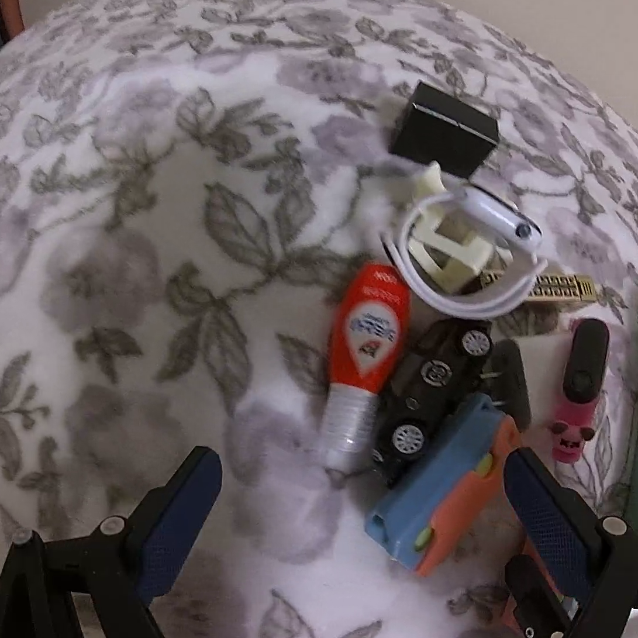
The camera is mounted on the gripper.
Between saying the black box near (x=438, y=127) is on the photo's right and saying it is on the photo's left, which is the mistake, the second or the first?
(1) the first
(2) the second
2

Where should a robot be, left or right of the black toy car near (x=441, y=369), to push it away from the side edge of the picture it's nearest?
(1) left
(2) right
2

